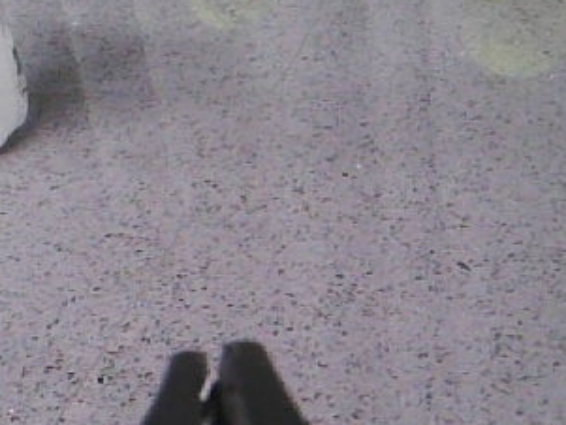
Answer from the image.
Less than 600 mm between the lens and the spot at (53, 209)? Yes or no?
Yes.
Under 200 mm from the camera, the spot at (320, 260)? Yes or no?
No.
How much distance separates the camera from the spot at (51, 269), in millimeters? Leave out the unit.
400
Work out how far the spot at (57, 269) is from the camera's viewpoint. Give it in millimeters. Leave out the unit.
400
